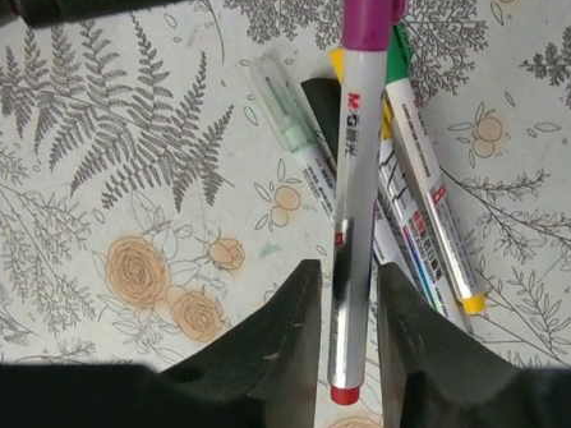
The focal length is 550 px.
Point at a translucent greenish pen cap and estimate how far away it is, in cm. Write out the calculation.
Pixel: (270, 84)
Endpoints: (256, 59), (303, 147)
Apparent size = √((303 − 256)² + (147 − 59)²) = 100 px
Actual size ≈ 4.4 cm
Distance from the camera = focal length × actual size ÷ apparent size = 550 × 4.4 ÷ 100 = 24.2 cm
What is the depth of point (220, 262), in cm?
27.2
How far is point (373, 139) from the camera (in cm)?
13.0
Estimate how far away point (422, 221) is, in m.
0.23
